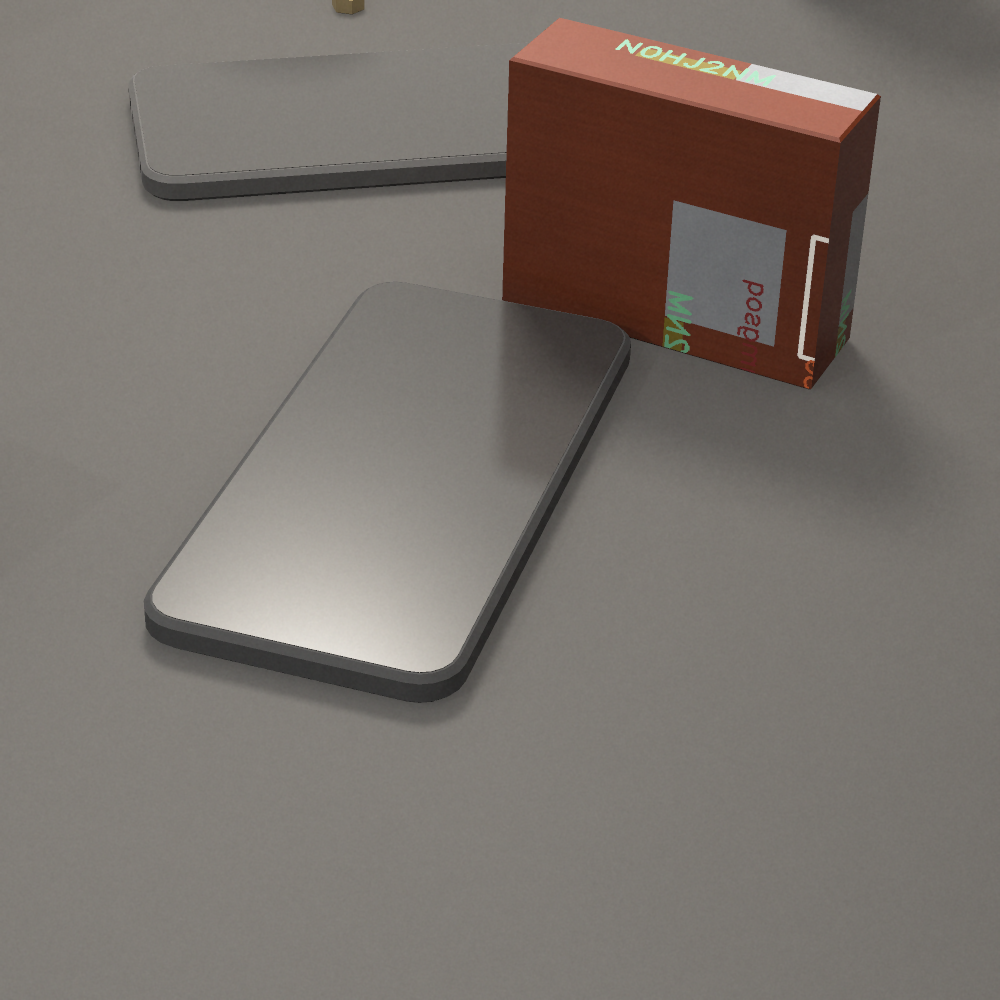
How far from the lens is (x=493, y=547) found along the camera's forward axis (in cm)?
55.7

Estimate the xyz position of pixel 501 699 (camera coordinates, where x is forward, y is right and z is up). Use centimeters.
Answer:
(52.7, 0.0, -4.3)

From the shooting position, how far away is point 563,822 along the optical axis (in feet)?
1.628

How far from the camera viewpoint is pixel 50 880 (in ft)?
1.573

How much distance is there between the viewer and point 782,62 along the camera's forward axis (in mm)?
783

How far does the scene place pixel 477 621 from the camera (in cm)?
53.5

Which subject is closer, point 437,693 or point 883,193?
point 437,693

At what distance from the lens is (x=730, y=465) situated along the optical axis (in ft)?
1.968

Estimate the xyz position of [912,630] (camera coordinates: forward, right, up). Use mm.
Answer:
(549, 93, -29)

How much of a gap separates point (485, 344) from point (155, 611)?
133 millimetres

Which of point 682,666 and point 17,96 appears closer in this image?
point 682,666

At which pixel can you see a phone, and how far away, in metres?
[322,122], 0.723 metres

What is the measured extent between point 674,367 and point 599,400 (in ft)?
0.114

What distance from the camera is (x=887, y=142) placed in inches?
29.13

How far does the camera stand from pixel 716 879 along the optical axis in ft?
1.589

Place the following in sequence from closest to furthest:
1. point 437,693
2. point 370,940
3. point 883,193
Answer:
1. point 370,940
2. point 437,693
3. point 883,193

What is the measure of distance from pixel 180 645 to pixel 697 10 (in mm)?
366

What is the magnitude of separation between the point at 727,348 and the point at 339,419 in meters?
0.106
